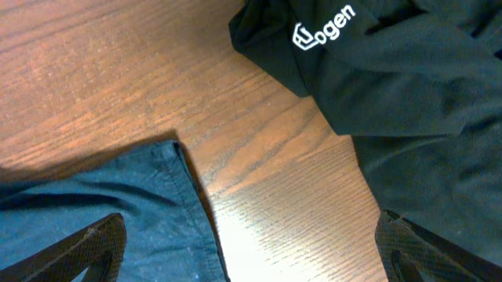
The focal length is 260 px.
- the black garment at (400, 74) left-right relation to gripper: Right.
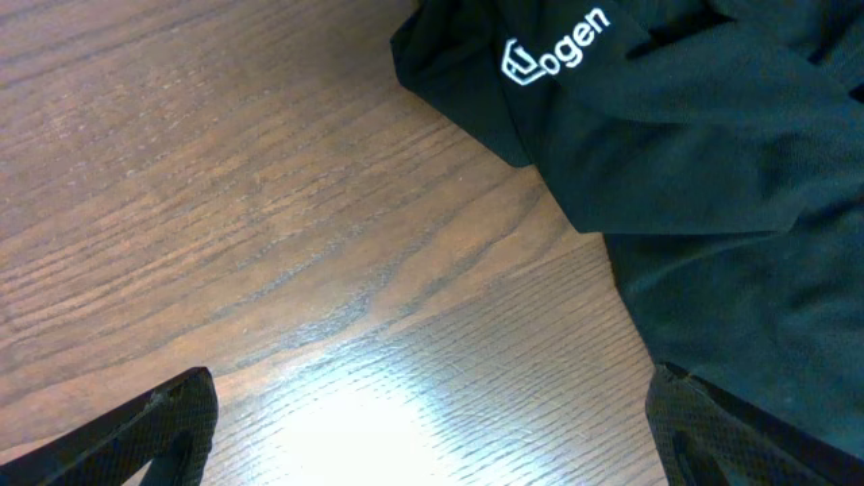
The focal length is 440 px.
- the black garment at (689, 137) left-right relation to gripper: Right.
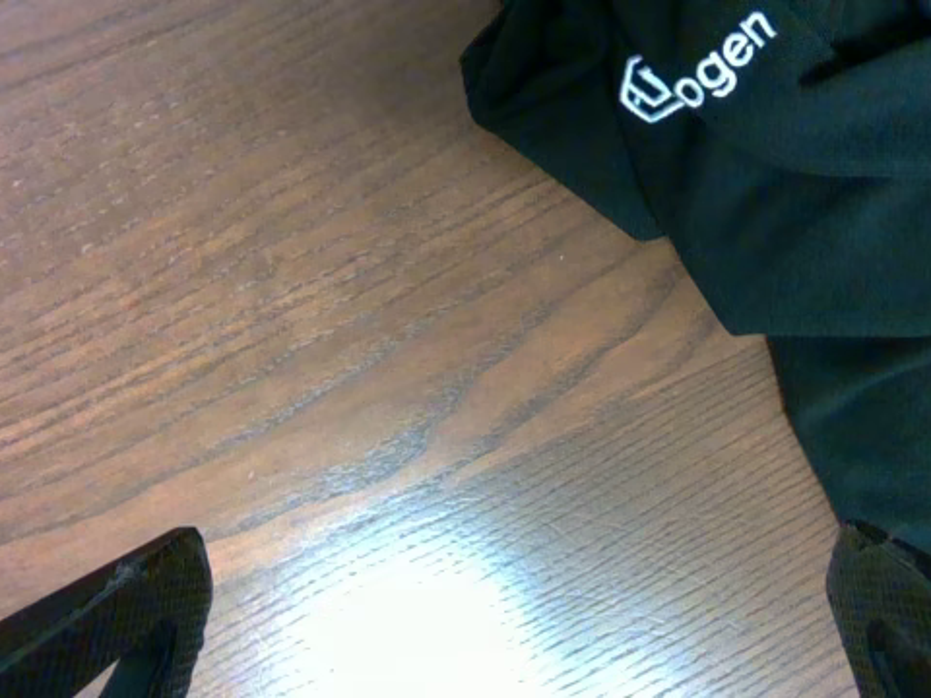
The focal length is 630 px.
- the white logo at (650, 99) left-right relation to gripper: Right.
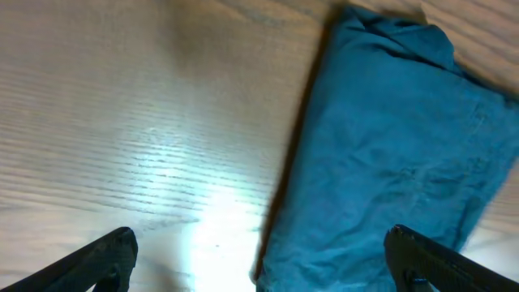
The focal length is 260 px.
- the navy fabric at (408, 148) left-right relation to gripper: Right.
